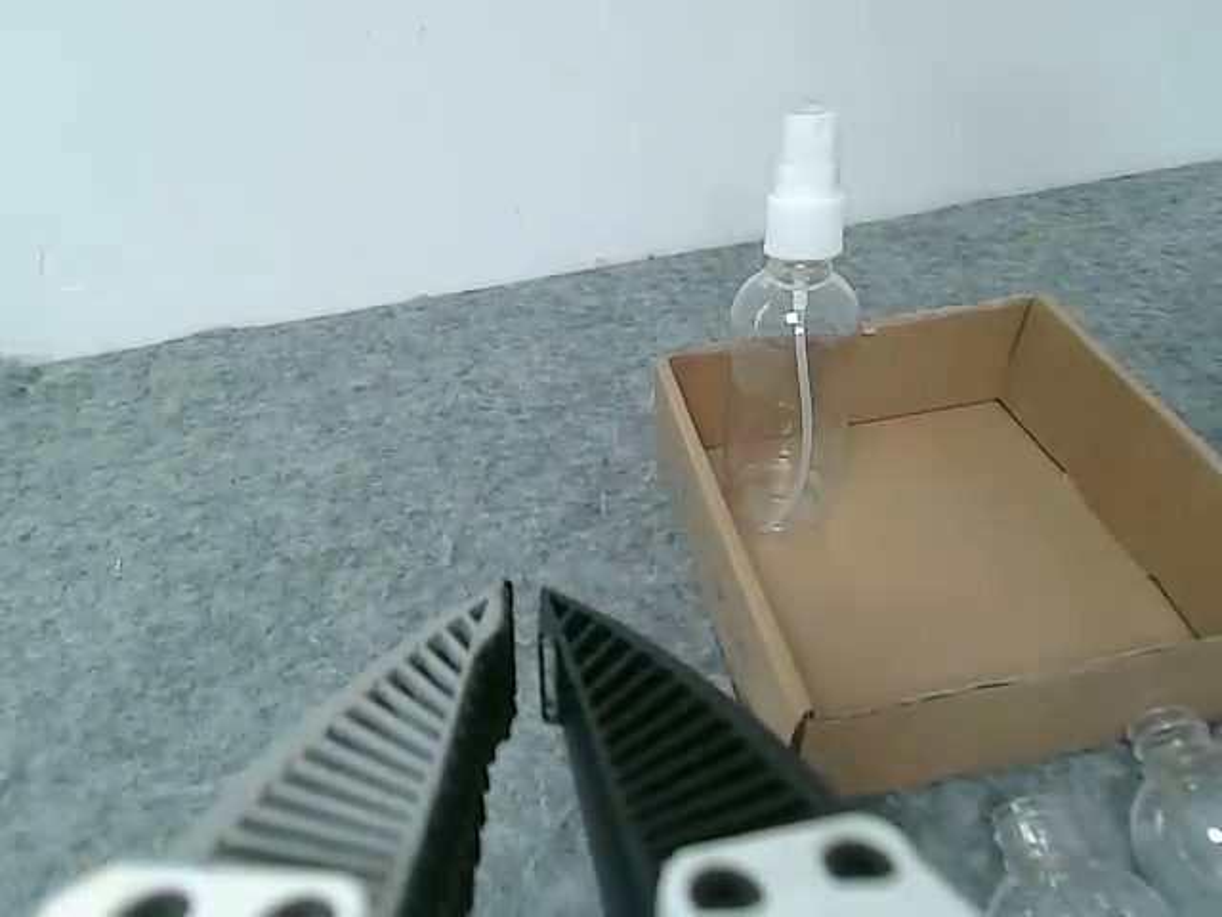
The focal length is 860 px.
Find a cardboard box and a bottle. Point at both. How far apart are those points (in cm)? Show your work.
Cardboard box: pixel (1003, 591), depth ~ 35.9 cm
Bottle: pixel (795, 316), depth ~ 32.3 cm
Gap in the image plane ~ 14.3 cm
Depth gap = 35.9 - 32.3 = 3.6 cm
Distance = sqrt(gap in the image plane**2 + depth gap**2) = sqrt(14.3**2 + 3.6**2) = 14.7 cm
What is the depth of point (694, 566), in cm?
37.8
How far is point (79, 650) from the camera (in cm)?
37.7
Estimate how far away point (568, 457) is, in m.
0.443
